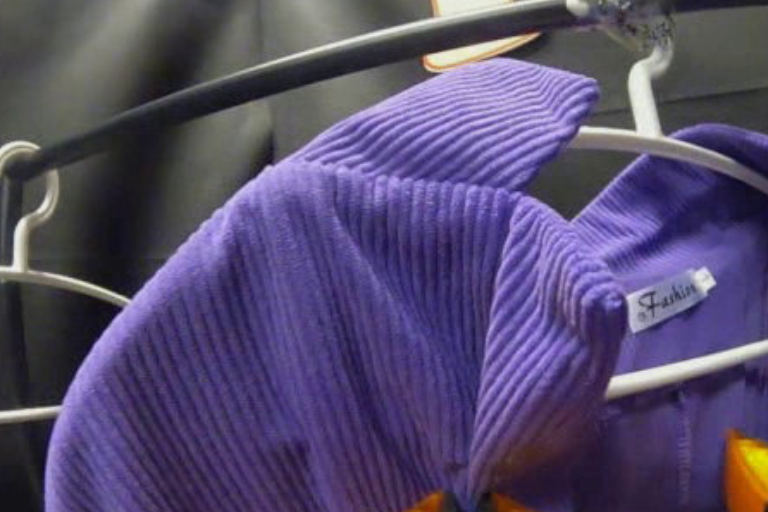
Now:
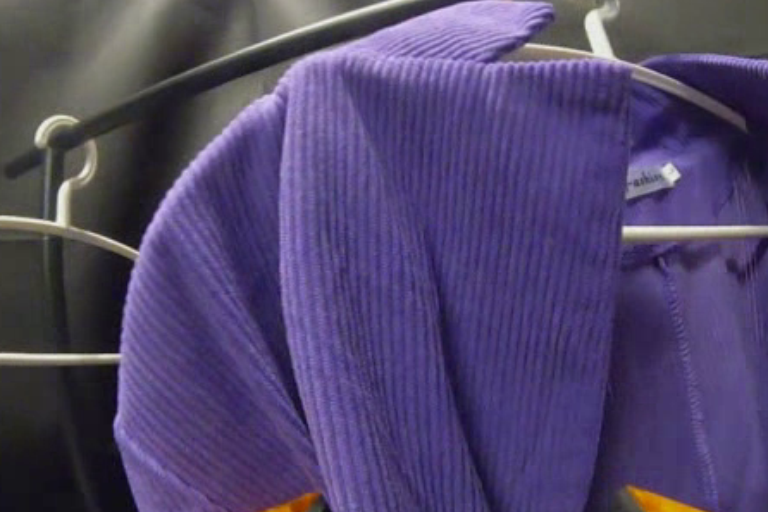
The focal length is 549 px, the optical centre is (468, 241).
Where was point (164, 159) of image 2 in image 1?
[151, 174]
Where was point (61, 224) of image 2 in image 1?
[17, 268]
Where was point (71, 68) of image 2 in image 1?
[50, 66]
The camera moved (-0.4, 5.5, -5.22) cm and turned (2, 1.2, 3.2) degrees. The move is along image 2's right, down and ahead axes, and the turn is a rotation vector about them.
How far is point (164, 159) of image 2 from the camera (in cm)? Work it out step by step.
Same point in image 1: (151, 174)
Lens distortion: too large to triangulate
Depth by eye ≈ 56.1 cm
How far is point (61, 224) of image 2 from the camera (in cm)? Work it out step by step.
Same point in image 1: (17, 268)
Lens distortion: too large to triangulate
Depth by eye ≈ 28.9 cm
